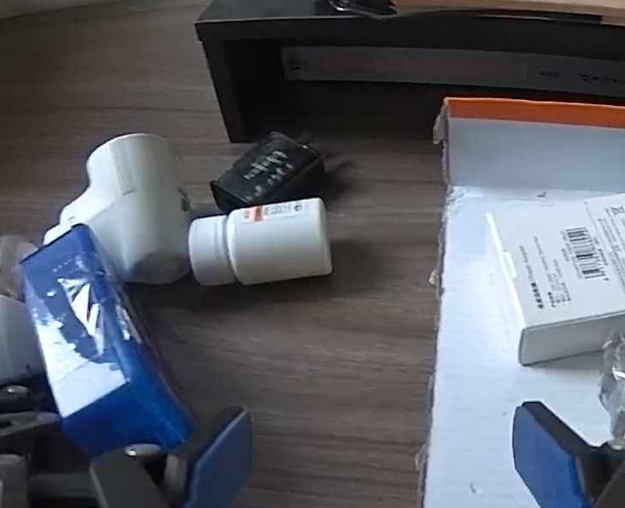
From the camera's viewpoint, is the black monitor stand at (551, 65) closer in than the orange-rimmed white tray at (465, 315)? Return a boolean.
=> false
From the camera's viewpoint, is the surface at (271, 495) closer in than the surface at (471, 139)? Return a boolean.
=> true
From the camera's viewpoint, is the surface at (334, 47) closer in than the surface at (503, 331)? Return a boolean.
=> false
